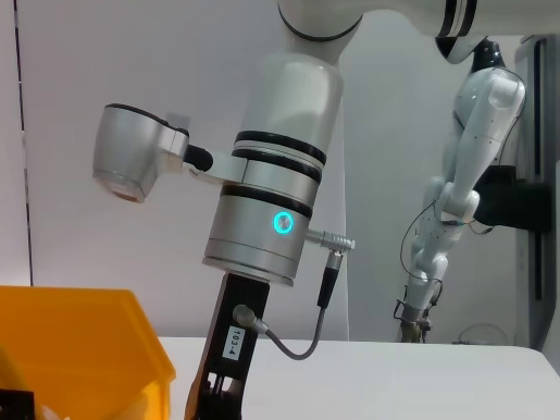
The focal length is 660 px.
### Tell me which of the point at (371, 407) and the point at (521, 123) is more distant from the lens.
(1) the point at (521, 123)
(2) the point at (371, 407)
1

### how far away is the bin located at (27, 347) from the camera in this shot
(1) 99.4 centimetres
(2) 51.7 centimetres
(3) 367.3 centimetres
(4) 191.1 centimetres
2

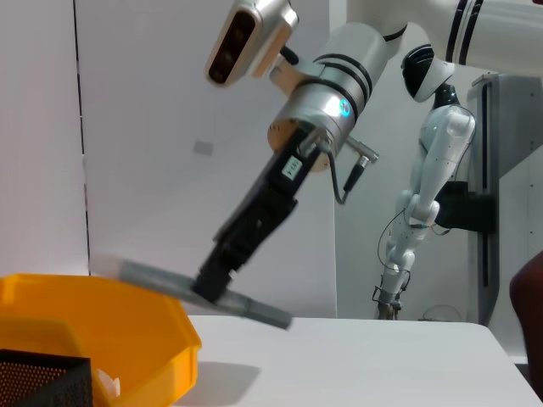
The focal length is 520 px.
### Tell me which of the plain white wall panel located at (170, 170) and the point at (25, 380) is more distant from the lens.
(1) the point at (25, 380)
(2) the plain white wall panel located at (170, 170)
2

### how far away is the point at (346, 274) from the camera in this shot
(1) 1208.2 centimetres
(2) 258.7 centimetres
(3) 559.1 centimetres
(4) 119.7 centimetres
2

